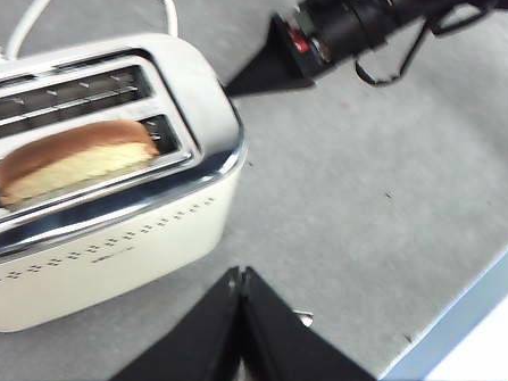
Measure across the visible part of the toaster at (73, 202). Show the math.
Physical size: about 21.3 cm
Opposite edges: (24, 58), (106, 298)
Size in the image = sqrt((106 - 24)^2 + (298 - 58)^2) = 254 px
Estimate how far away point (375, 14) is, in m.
0.46
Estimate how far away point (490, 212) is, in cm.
60.8
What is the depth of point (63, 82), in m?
0.40
